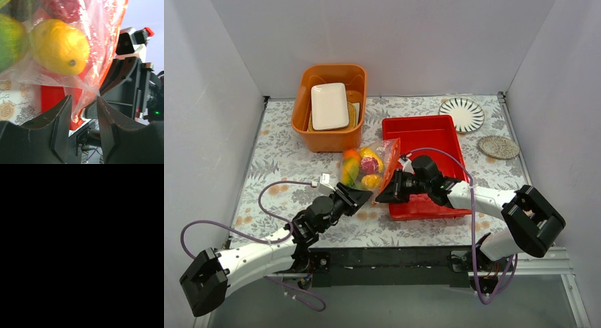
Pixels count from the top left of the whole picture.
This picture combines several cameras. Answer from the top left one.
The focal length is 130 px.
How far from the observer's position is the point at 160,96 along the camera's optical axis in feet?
0.856

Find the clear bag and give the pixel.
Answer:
(81, 99)

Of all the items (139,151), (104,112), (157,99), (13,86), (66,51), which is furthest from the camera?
(157,99)

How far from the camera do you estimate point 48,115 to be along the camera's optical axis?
8.7 cm

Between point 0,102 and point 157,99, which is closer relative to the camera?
point 0,102

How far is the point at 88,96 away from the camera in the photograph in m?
0.155

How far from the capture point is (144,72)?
0.693 ft

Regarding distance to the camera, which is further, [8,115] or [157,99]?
[157,99]

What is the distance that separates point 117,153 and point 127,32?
20.8 centimetres

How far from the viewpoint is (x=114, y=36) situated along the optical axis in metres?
0.157

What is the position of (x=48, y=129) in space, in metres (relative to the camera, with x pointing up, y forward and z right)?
(-0.022, 0.062, -0.015)

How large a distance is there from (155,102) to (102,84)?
0.130m

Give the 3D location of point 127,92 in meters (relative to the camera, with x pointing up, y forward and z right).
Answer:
(-0.016, 0.206, 0.071)

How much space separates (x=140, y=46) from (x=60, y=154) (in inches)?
8.70

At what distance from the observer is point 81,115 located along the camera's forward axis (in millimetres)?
161

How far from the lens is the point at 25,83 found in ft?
0.761

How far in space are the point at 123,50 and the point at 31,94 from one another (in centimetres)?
18.8

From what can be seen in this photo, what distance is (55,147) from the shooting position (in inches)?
2.66
